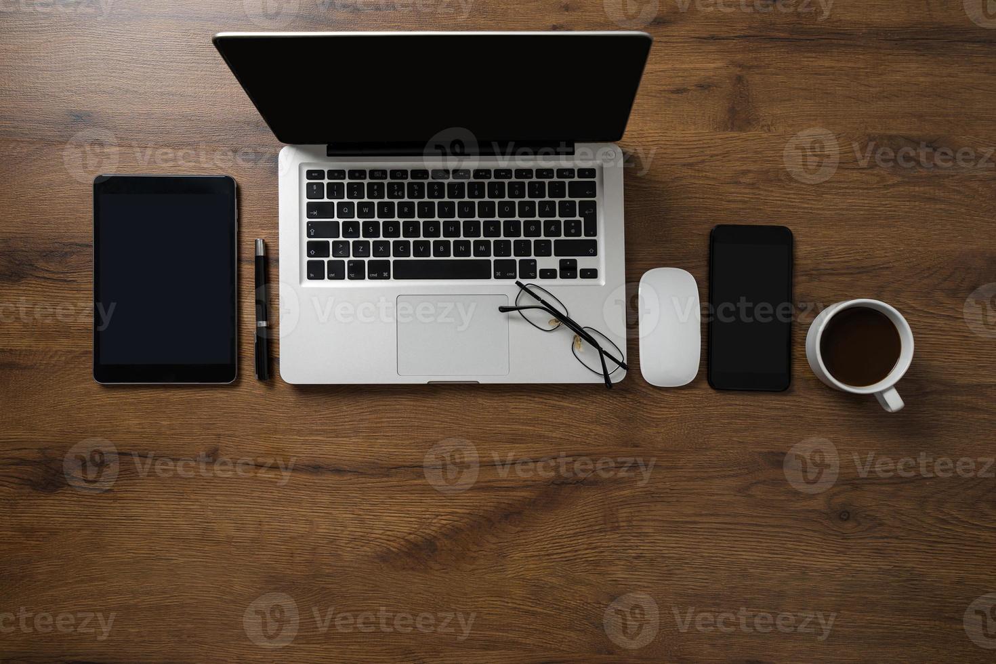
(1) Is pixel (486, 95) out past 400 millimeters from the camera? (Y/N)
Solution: Y.
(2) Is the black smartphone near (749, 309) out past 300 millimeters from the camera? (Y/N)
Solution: Y.
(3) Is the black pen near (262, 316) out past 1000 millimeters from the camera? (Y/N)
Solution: N.
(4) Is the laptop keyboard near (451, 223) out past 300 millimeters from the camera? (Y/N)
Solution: Y.
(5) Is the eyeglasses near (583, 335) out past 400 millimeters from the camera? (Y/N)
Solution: Y.
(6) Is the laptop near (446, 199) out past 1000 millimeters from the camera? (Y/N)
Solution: N.
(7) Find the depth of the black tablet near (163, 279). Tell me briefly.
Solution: It's roughly 630 millimeters from the lens.
